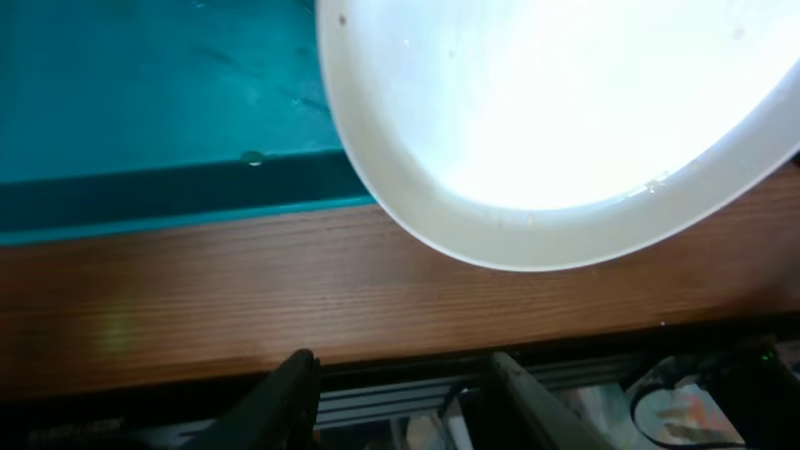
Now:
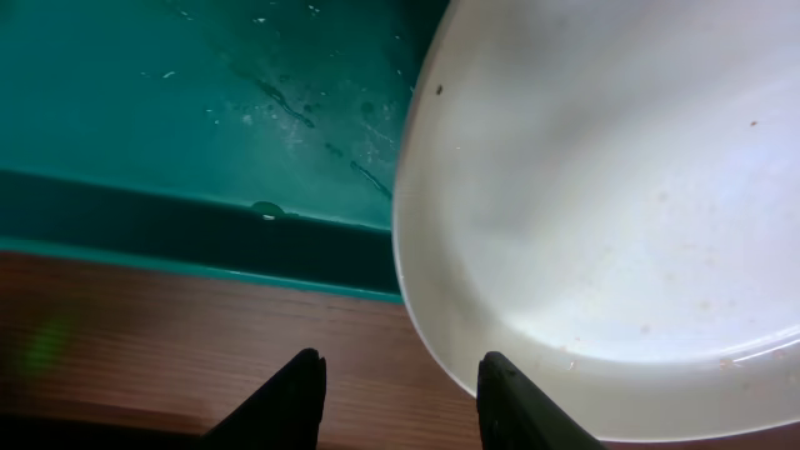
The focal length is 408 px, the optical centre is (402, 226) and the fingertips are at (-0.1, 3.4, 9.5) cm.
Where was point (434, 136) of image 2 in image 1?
[353, 58]
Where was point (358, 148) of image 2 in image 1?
[304, 86]
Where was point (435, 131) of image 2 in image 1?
[353, 54]
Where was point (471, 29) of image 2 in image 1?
out of view
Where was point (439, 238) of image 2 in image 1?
[386, 138]
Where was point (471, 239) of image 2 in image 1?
[409, 130]
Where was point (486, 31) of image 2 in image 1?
out of view
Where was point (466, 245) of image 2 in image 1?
[408, 137]
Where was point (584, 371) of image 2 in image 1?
[542, 222]
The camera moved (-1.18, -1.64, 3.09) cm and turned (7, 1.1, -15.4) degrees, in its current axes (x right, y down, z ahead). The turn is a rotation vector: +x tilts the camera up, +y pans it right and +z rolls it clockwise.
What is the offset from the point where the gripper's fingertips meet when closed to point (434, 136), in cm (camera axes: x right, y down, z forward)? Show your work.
Match in image 1: (353, 58)
Lens distortion: small
Corrected for the turn = (353, 58) rotated by (-7, -1.1, 15.4) degrees = (385, 105)
Parallax in x = 385 - 434 = -49 px
Pixels from centre = 385 - 402 = -17 px
Depth = (focal length * move right - pixels from centre * move ahead) / parallax = (408 * (-1.18) - (-17) * 3.09) / (-49) = (-481.44 - (-52.53)) / (-49) = -428.91 / (-49) = 8.8 cm
Right of the camera = (x - centre x) * depth / focal length = (434 - 402) * 8.8 / 408 = 0.7 cm
Down from the camera = (y - centre y) * depth / focal length = (136 - 226) * 8.8 / 408 = -1.9 cm
Offset = (right, down, depth) - fingertips = (0.7, -1.9, 8.8) - (-0.1, 3.4, 9.5) = (0.8, -5.3, -0.7) cm
Between the fingers? no
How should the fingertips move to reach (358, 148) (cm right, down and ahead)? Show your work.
Match in image 1: (304, 86)
Lens distortion: small
Corrected for the turn = (304, 86) rotated by (-7, -1.1, 15.4) degrees = (332, 118)
Parallax in y = 118 - 148 = -30 px
Pixels from centre = 118 - 226 = -108 px
Depth = (focal length * move down - pixels from centre * move ahead) / parallax = (408 * (-1.64) - (-108) * 3.09) / (-30) = (-669.12 - (-333.72)) / (-30) = -335.4 / (-30) = 11.2 cm
Right of the camera = (x - centre x) * depth / focal length = (358 - 402) * 11.2 / 408 = -1.2 cm
Down from the camera = (y - centre y) * depth / focal length = (148 - 226) * 11.2 / 408 = -2.1 cm
Offset = (right, down, depth) - fingertips = (-1.2, -2.1, 11.2) - (-0.1, 3.4, 9.5) = (-1.1, -5.5, 1.7) cm
Between the fingers? no
